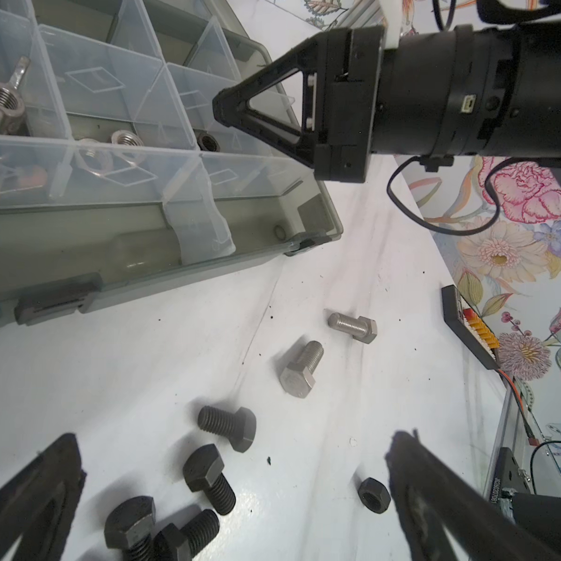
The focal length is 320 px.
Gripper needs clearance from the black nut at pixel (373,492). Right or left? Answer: left
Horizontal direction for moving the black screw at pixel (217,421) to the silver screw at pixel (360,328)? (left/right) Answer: right
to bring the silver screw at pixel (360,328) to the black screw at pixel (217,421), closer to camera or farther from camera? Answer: closer
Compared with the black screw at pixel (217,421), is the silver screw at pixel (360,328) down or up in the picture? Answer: up
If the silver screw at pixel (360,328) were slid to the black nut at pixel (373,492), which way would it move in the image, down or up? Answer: down
